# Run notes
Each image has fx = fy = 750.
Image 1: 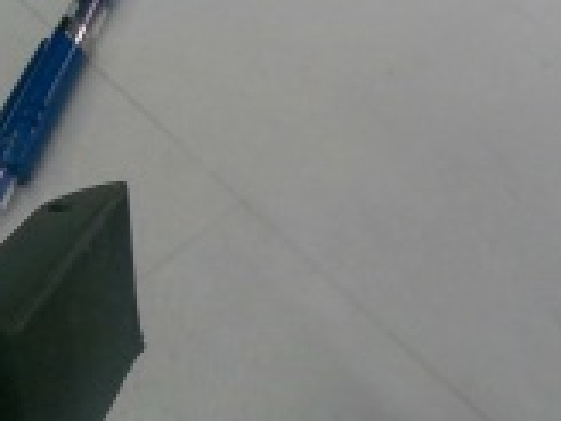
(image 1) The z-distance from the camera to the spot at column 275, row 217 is 7.4in.
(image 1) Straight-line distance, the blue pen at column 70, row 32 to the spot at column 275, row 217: 3.4in.
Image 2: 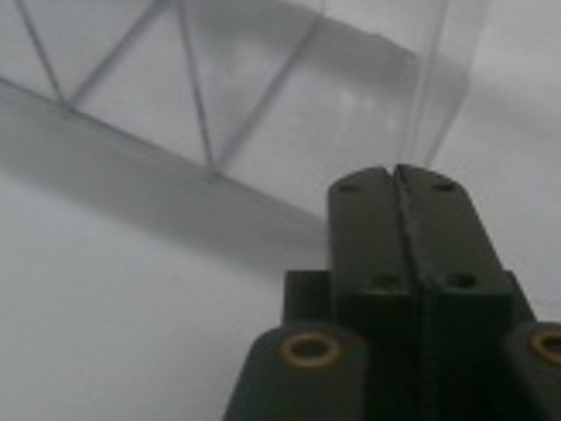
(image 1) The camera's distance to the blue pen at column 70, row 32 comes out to 8.6in.
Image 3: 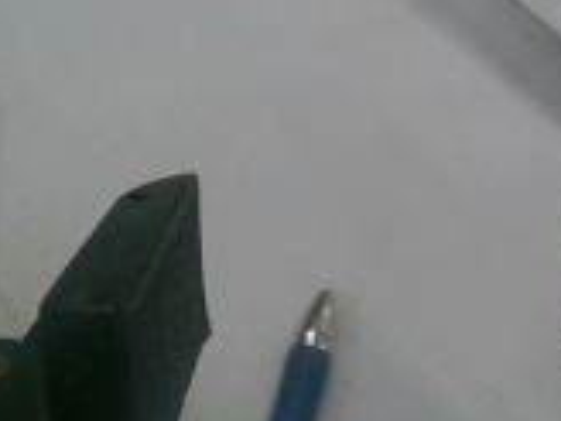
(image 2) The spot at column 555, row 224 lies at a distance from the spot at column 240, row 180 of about 2.9in.
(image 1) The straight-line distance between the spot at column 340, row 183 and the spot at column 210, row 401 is 2.6in.
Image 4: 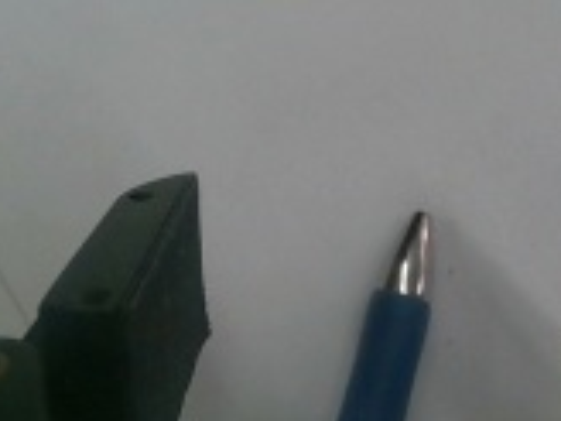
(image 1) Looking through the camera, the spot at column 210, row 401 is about 6.4in away.
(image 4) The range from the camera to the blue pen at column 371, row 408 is 4.9in.
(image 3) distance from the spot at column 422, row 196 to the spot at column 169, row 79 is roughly 3.7in
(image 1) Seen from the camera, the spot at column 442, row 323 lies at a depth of 6.7in.
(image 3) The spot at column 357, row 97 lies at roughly 8.9in from the camera.
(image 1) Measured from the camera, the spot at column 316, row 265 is 7.1in away.
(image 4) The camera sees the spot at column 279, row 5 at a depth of 6.3in.
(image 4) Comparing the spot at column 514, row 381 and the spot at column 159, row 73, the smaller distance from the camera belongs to the spot at column 514, row 381.
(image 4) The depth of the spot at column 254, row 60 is 6.2in.
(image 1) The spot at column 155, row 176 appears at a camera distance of 7.7in.
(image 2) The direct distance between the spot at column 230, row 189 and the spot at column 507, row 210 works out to 2.5in.
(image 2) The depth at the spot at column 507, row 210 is 6.7in.
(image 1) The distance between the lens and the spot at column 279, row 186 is 7.6in.
